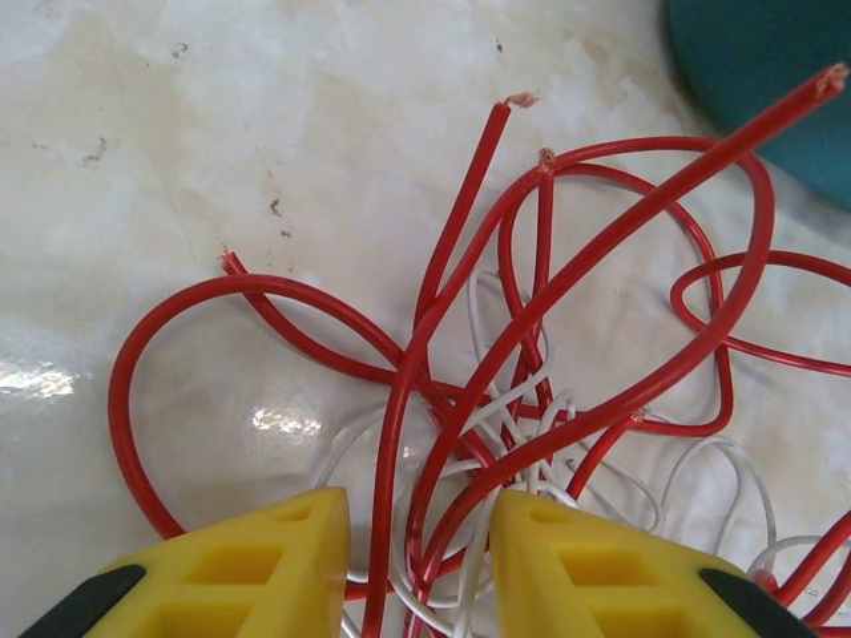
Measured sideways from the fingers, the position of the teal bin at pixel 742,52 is 91 mm right.
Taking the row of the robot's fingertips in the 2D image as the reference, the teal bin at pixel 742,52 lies above it.
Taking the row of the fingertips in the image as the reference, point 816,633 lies below it.
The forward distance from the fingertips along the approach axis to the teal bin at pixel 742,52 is 98 mm.
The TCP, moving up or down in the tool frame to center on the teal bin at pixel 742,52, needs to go 77 mm up.
